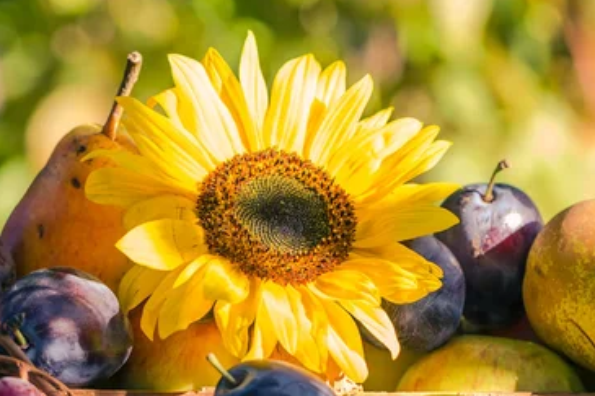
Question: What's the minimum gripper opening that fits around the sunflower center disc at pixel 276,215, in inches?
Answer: 2.1

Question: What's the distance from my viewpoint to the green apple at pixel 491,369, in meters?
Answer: 0.581

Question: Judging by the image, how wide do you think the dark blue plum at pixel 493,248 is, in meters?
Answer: 0.032

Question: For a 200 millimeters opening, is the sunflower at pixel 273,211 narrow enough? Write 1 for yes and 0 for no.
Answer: 1

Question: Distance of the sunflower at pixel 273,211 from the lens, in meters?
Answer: 0.557

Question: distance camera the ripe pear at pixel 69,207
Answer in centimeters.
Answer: 58.9

